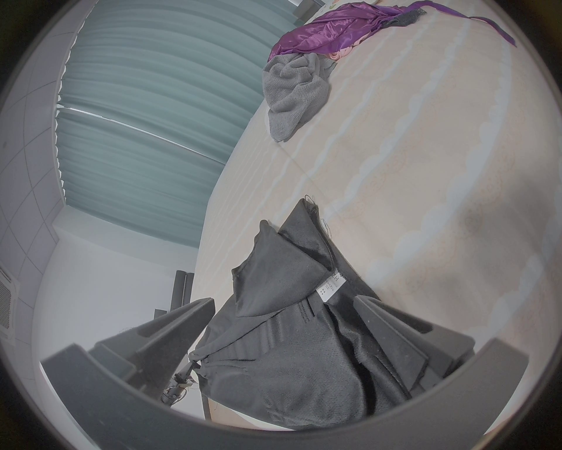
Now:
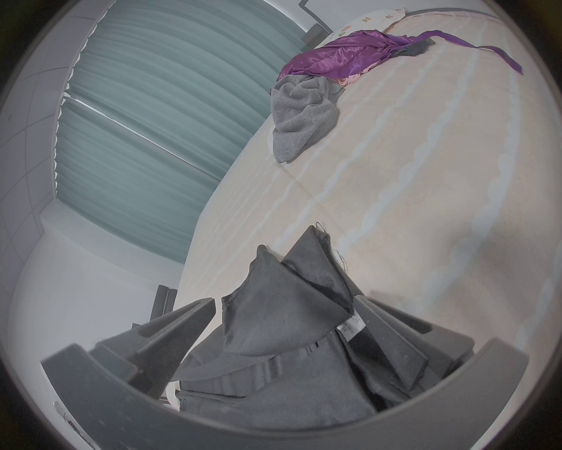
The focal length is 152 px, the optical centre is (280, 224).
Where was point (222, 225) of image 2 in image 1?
[230, 206]
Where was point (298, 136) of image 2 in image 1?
[291, 115]
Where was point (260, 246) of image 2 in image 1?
[262, 221]
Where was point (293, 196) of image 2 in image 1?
[289, 173]
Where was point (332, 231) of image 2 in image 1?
[320, 202]
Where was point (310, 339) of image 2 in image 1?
[299, 294]
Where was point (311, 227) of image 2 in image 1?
[301, 199]
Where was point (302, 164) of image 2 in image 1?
[297, 142]
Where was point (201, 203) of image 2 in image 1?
[209, 188]
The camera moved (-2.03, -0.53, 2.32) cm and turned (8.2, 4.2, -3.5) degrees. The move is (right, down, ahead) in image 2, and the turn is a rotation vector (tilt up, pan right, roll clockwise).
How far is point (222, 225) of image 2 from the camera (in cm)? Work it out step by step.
Same point in image 1: (230, 206)
Lens distortion: small
With the camera's turn undone = (230, 206) rotated by (-8.2, -4.2, 3.5) degrees = (218, 224)
Disparity in x = 218 − 222 = -4 px, too small to triangulate
Depth ≈ 49.7 cm
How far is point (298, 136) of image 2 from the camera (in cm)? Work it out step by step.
Same point in image 1: (291, 115)
Lens distortion: too large to triangulate
Depth ≈ 25.2 cm
